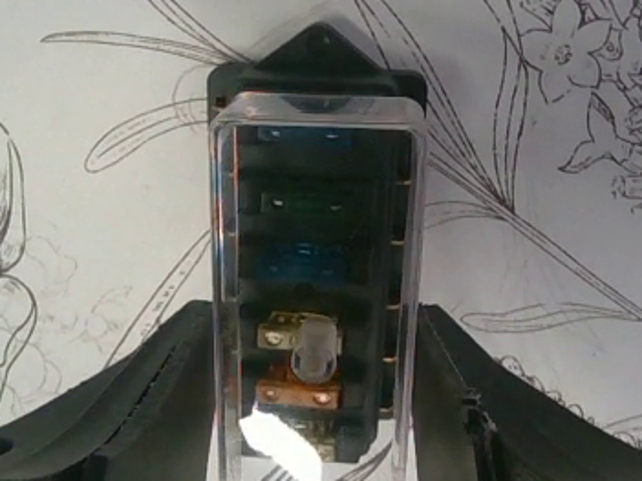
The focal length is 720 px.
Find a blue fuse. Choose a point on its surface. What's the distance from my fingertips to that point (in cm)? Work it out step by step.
Where the fingertips would meet: at (294, 320), depth ~ 14.9 cm
Blue fuse: at (302, 264), depth ~ 15.4 cm
Ahead = object depth - fingertip depth = 15.4 - 14.9 = 0.5 cm
Right of the fingertips ~ 0.2 cm
Down from the fingertips ~ -1.1 cm
Distance = sqrt(ahead**2 + right**2 + down**2) = sqrt(0.5**2 + 0.2**2 + (-1.1)**2) = 1.2 cm
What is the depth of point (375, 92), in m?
0.16
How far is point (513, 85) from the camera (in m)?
0.17
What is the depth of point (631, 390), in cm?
19.9
